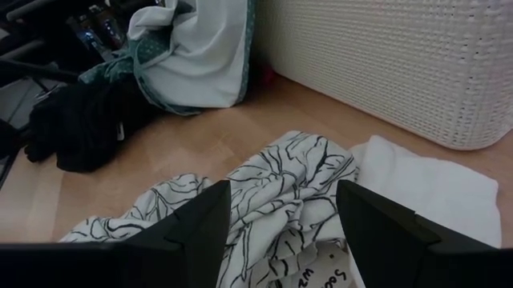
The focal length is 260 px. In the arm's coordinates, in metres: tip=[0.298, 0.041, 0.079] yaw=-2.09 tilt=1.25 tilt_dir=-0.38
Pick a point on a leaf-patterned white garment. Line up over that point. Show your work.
Leaf-patterned white garment: at (284, 217)
Where the gripper would land: (328, 270)
Error right in the image ≈ -0.013 m
Error up in the image ≈ 0.015 m
Image right, in the arm's axes = (cos(yaw), sin(yaw)) = (cos(-2.09), sin(-2.09)) = (-0.496, -0.868)
Image up, in the arm's axes = (-sin(yaw), cos(yaw)) = (0.868, -0.496)
Move = error right × image right + error up × image up = -0.013 × (-0.496, -0.868) + 0.015 × (0.868, -0.496) = (0.019, 0.004) m
Goal = tip + move = (0.298, 0.041) + (0.019, 0.004) = (0.317, 0.045) m
Length of the move = √(0.019² + 0.004²) = 0.019 m
Lined up before the move (within 0.02 m)? 0.019 < 0.02, so yes
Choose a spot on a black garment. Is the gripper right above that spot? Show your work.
Black garment: at (77, 117)
Where the gripper would land: (328, 270)
Error right in the image ≈ -0.289 m
Error up in the image ≈ 0.228 m
Image right, in the arm's axes = (cos(yaw), sin(yaw)) = (cos(-2.09), sin(-2.09)) = (-0.496, -0.868)
Image up, in the arm's axes = (-sin(yaw), cos(yaw)) = (0.868, -0.496)
Move = error right × image right + error up × image up = -0.289 × (-0.496, -0.868) + 0.228 × (0.868, -0.496) = (0.341, 0.138) m
Goal = tip + move = (0.298, 0.041) + (0.341, 0.138) = (0.639, 0.179) m
Length of the move = √(0.341² + 0.138²) = 0.368 m
Lined up (within 0.02 m)? 0.368 ≥ 0.02, so no
